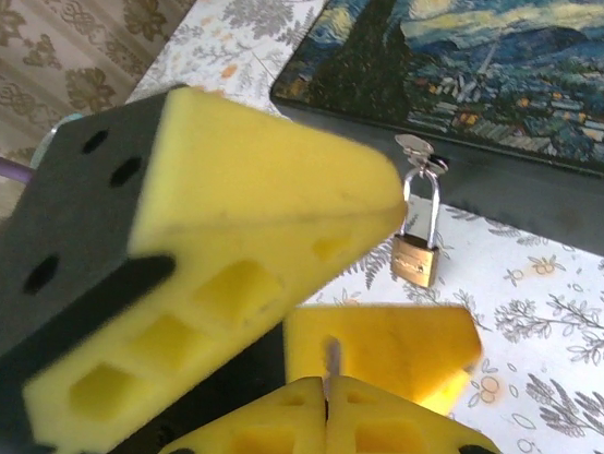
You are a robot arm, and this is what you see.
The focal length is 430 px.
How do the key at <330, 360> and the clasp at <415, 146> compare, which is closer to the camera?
The key
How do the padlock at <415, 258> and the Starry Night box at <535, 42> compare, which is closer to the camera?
The Starry Night box
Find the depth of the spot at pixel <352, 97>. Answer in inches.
Approx. 9.8 in
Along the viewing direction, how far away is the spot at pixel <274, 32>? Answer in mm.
Approx. 486 mm
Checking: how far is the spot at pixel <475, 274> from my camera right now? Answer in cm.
Approx. 25.2 cm
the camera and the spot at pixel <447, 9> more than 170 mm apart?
Yes
